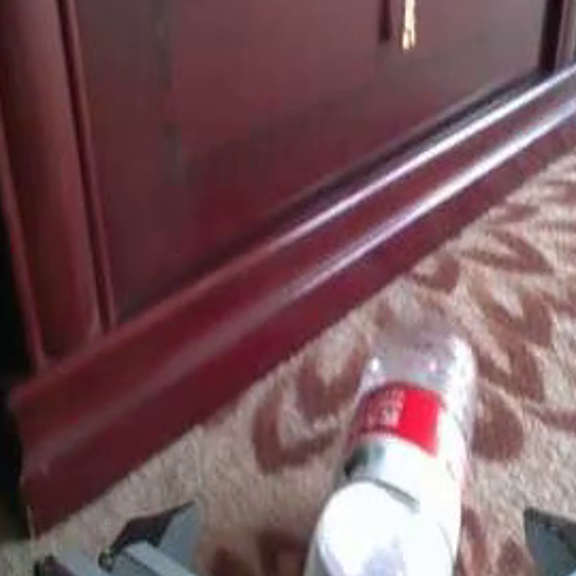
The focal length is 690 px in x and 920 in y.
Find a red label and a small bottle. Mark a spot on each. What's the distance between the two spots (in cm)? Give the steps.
Red label: pixel (400, 410), depth ≈ 34.2 cm
Small bottle: pixel (382, 549), depth ≈ 29.5 cm
Difference in the image plane ≈ 4.1 cm
Depth difference = 34.2 − 29.5 = 4.7 cm
Straight-line distance = √(difference in the image plane² + depth difference²) = √(4.1² + 4.7²) = 6.2 cm
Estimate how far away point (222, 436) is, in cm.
43.1
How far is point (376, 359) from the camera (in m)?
0.383
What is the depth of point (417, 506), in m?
0.302
